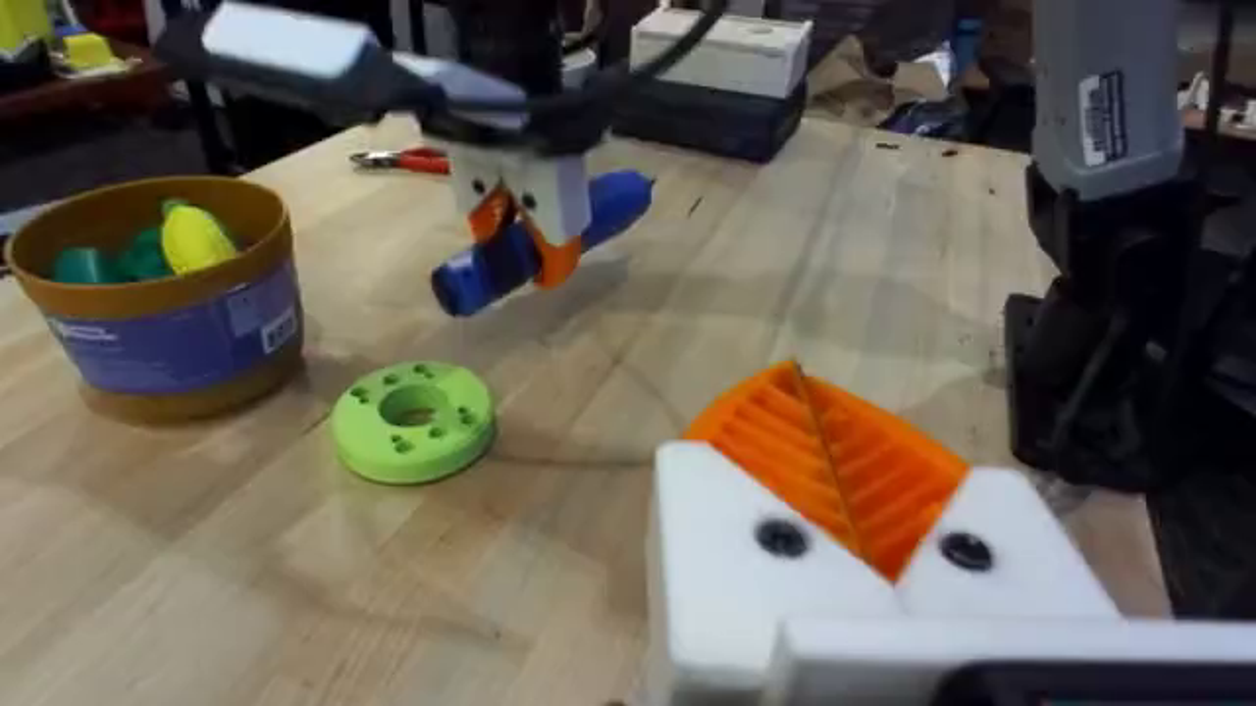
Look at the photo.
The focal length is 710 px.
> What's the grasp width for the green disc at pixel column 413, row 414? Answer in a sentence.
The width across the green disc at pixel column 413, row 414 works out to 8.4 cm.
